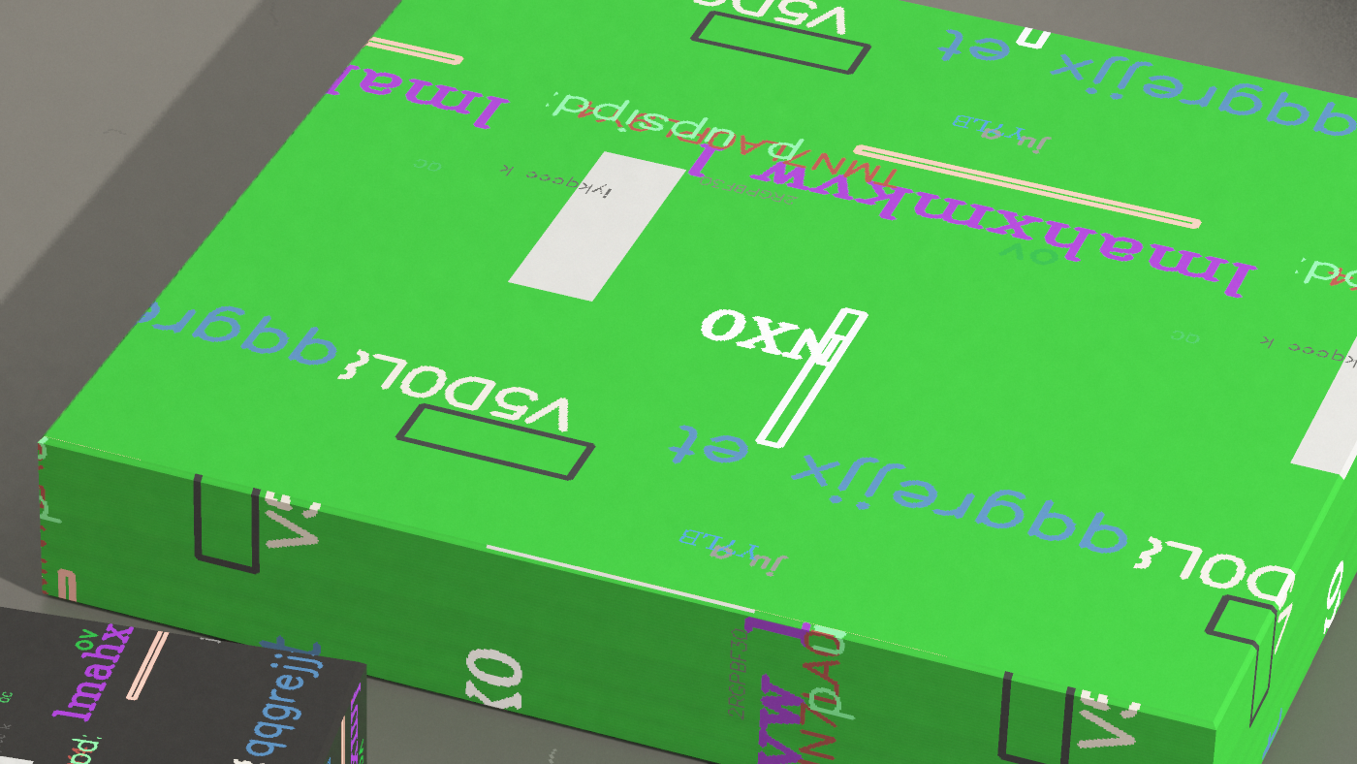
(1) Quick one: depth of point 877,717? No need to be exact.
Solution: 95 cm.
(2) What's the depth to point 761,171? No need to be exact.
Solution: 105 cm.
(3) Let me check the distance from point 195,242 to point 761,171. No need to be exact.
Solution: 10 cm.
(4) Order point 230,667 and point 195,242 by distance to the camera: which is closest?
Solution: Point 230,667.
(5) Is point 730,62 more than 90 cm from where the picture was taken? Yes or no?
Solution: Yes.
